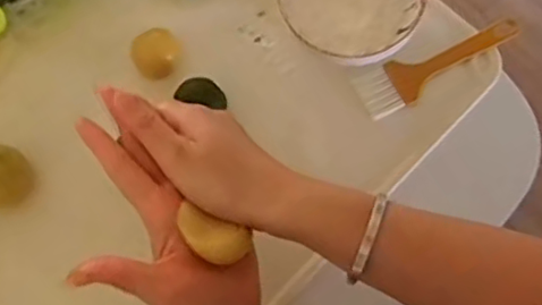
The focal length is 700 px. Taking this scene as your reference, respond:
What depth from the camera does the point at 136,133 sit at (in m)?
0.453

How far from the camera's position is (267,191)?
42.9 centimetres

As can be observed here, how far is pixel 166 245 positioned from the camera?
439mm

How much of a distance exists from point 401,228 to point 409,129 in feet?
0.514

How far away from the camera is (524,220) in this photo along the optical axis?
1322 millimetres

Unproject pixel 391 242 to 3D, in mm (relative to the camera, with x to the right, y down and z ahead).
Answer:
(74, 55, 429)

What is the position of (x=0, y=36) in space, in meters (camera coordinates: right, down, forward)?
(-0.216, -0.093, 0.579)

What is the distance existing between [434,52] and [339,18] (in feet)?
0.299

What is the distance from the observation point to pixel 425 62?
23.04 inches

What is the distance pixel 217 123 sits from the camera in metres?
0.457

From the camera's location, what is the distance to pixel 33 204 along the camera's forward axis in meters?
0.574

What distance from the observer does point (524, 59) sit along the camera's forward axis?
139.4 centimetres

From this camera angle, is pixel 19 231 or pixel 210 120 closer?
pixel 210 120

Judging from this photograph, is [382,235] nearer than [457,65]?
Yes

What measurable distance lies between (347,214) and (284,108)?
0.574 feet

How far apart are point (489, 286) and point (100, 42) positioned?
369mm

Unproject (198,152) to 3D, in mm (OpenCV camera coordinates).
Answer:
(-44, 0, 439)

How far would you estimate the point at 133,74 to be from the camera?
0.591m

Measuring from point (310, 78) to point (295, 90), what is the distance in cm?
1.5

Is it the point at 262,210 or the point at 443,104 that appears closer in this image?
the point at 262,210

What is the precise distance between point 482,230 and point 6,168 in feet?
1.130
